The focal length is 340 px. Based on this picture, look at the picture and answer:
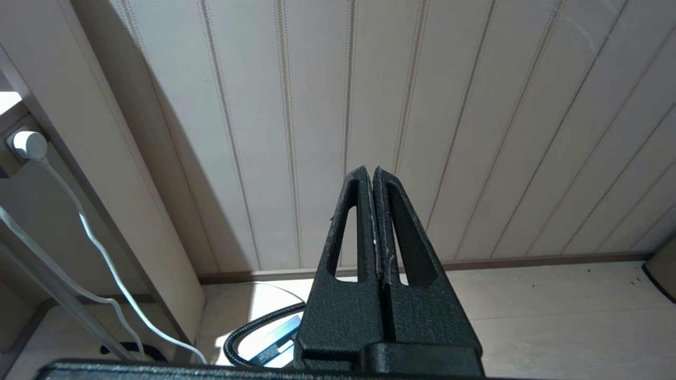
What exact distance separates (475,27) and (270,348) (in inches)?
35.51

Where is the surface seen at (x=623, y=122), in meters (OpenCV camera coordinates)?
(0.658, -0.160, 0.780)

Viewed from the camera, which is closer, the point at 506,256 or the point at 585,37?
the point at 585,37

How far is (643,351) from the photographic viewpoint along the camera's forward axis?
0.941 m

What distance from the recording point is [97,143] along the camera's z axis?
56.6 cm

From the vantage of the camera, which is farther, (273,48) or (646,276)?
(646,276)

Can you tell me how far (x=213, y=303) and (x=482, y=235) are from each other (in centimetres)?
85.2

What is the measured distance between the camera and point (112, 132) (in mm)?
614

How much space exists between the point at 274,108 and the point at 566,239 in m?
0.983

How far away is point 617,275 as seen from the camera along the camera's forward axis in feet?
3.669

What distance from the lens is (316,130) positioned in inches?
29.58

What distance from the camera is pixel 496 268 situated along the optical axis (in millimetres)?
1123

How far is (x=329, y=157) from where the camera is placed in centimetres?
80.4

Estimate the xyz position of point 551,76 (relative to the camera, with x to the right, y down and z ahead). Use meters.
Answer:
(0.435, -0.237, 0.691)

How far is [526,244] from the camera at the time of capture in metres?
1.072

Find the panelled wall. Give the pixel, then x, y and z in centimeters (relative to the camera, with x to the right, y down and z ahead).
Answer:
(422, 105), at (17.7, -18.3, 72.4)

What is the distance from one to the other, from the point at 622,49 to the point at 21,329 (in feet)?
5.438

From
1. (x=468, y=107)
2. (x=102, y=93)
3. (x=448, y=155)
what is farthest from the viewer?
(x=448, y=155)
